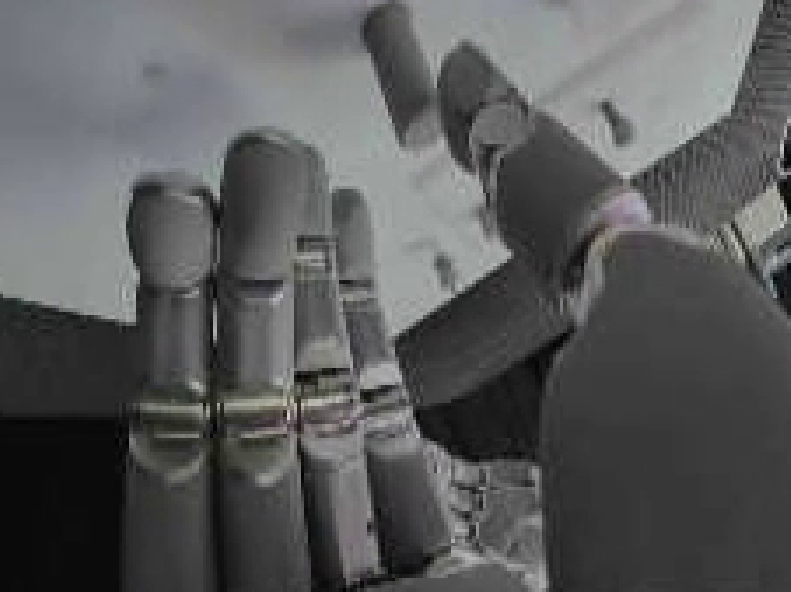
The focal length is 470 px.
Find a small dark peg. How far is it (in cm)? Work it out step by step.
Location: (397, 64)
Opposite edges: (378, 4), (430, 149)
Apparent size = √((430 - 378)² + (149 - 4)²) = 154 px
Real size ≈ 4.2 cm
Depth = focal length · real size / apparent size = 470 · 4.2 / 154 = 12.8 cm
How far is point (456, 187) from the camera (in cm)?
26.0
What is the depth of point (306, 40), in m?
0.131
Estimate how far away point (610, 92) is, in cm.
24.4
